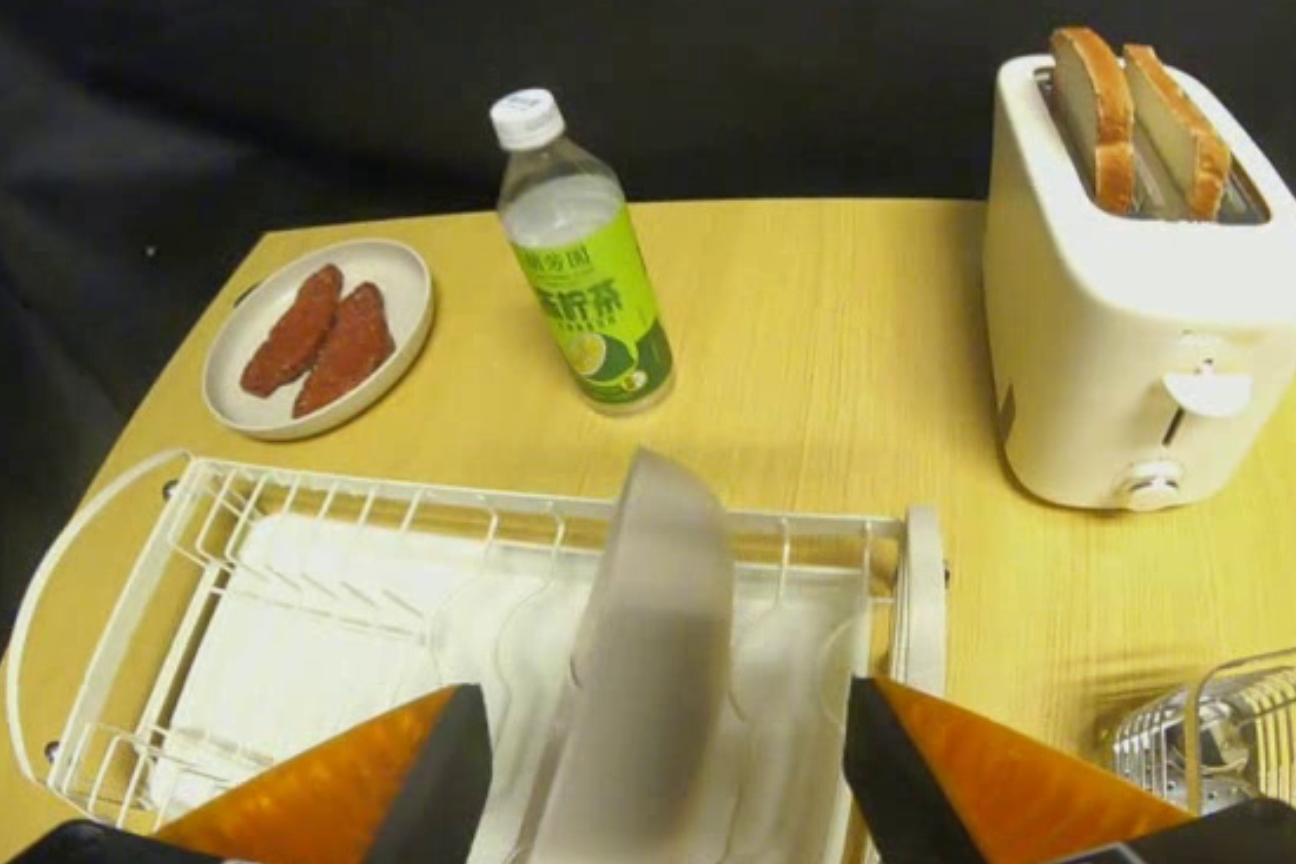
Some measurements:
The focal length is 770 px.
Would a gripper nudging the white toaster straight to the image's vertical midline push it right or left?
left
Would the green-labelled bottle @ <583, 260> need a longer hook than the white toaster to pull it in to the camera?
yes
Towing the white toaster and the green-labelled bottle @ <583, 260> away from the lens together, is the white toaster the trailing one?
yes
If the image were rotated 90 degrees clockwise, would the white toaster be above or below the green-labelled bottle @ <583, 260>?
below
